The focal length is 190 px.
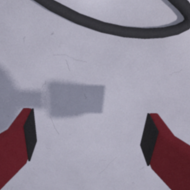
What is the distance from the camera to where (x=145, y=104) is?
145mm

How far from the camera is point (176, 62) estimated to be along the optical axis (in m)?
0.13

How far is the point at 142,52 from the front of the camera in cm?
12.6

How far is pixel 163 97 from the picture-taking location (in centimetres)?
14.3

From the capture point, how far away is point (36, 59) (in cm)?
12.5

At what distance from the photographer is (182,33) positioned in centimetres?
12.1

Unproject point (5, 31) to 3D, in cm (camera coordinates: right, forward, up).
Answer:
(-5.7, 11.5, 4.1)

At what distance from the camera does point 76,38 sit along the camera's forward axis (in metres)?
0.12

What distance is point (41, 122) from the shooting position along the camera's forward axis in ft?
0.49

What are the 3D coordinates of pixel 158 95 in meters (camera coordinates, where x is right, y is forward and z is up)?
(0.047, 0.142, 0.000)

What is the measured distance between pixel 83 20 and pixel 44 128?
91 millimetres

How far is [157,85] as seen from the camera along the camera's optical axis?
13.8cm

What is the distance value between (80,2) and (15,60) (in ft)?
0.19

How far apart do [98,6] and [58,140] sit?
0.11 m

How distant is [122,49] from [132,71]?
18 millimetres

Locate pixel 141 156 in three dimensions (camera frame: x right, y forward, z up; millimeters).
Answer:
(42, 171, -55)
